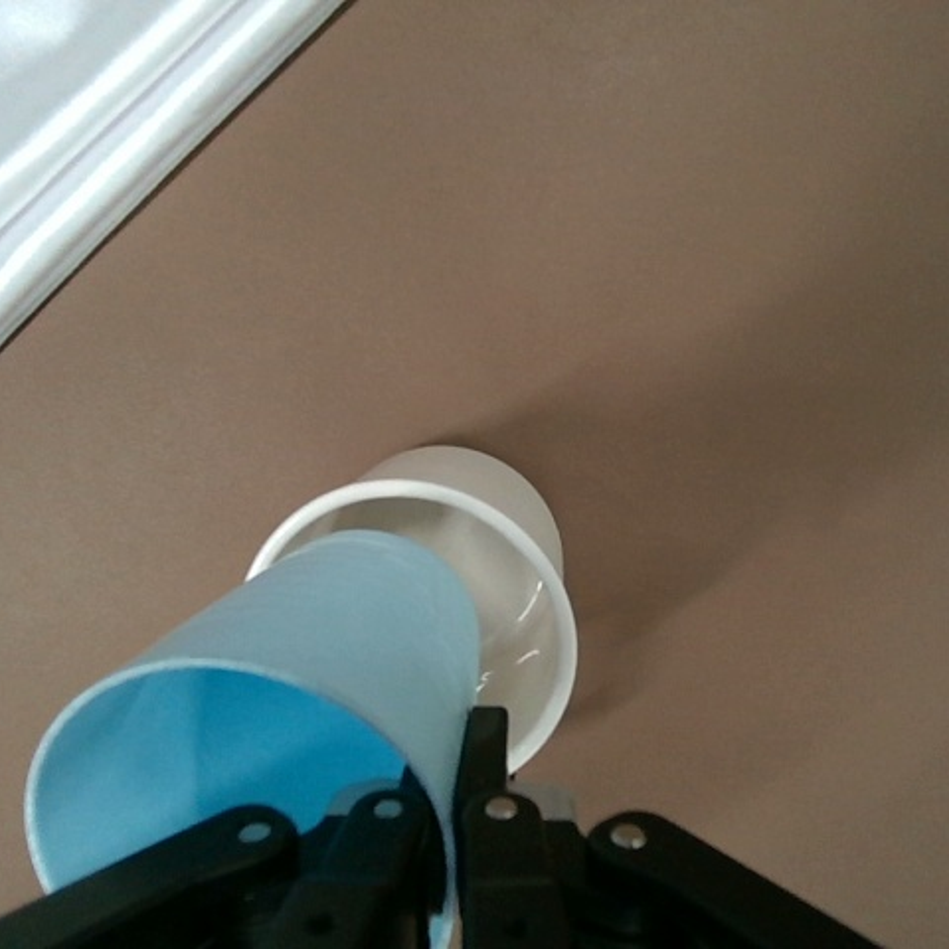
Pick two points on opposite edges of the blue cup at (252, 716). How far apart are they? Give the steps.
Physical span ≈ 6.4 cm
Opposite edges: (84, 692), (461, 748)
Span in the image = √((461 − 84)² + (748 − 692)²) = 381 px
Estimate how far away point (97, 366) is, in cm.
28.4
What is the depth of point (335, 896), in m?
0.09
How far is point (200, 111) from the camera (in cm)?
25.8
